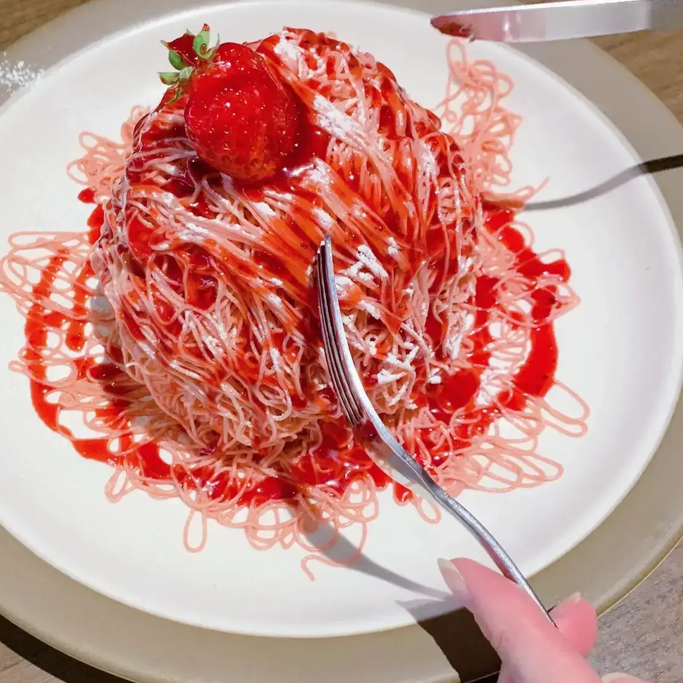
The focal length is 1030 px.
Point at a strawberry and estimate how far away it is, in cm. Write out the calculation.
Pixel: (232, 107)
Edge pixels: (181, 37), (280, 169)
Apparent span = sqrt((280 - 181)^2 + (169 - 37)^2) = 165 px
Real span ≈ 4.5 cm
Depth = focal length * real span / apparent span = 1030 * 4.5 / 165 = 28.1 cm
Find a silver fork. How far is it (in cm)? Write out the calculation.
Pixel: (381, 433)
Edge pixels: (318, 250), (547, 616)
Apparent span = sqrt((547 - 318)^2 + (616 - 250)^2) = 432 px
Real span ≈ 12.5 cm
Depth = focal length * real span / apparent span = 1030 * 12.5 / 432 = 29.8 cm
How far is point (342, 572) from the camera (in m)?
0.311
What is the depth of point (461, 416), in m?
0.349
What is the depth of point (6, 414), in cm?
33.7
